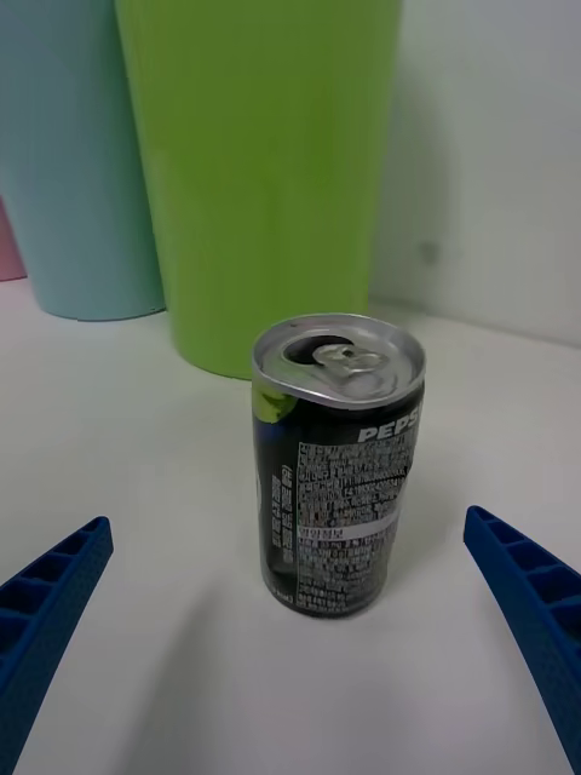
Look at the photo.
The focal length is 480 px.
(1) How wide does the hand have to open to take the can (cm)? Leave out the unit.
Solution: 4.8
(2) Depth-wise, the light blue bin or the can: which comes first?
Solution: can
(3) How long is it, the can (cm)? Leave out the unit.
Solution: 11.0
